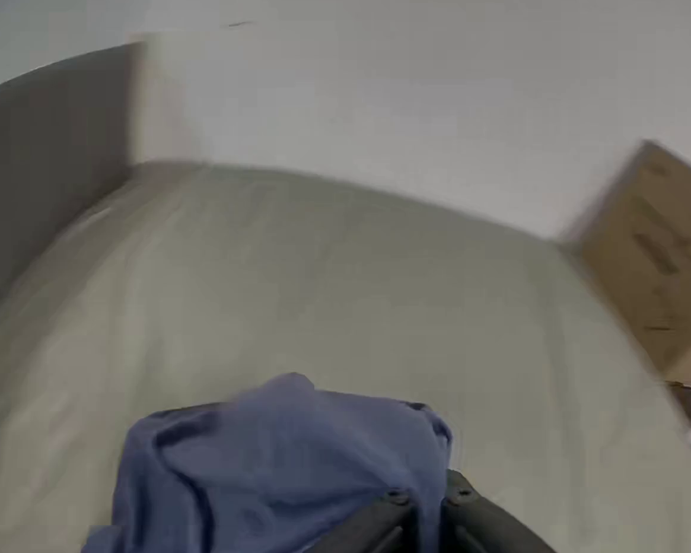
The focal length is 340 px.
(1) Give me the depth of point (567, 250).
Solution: It's roughly 1.013 metres from the lens.
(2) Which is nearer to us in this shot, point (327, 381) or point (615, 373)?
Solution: Going with point (327, 381).
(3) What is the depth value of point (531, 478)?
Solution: Depth: 0.345 metres.
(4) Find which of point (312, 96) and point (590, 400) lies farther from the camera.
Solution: Looks like point (312, 96).
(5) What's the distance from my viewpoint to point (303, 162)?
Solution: It's about 0.941 metres away.
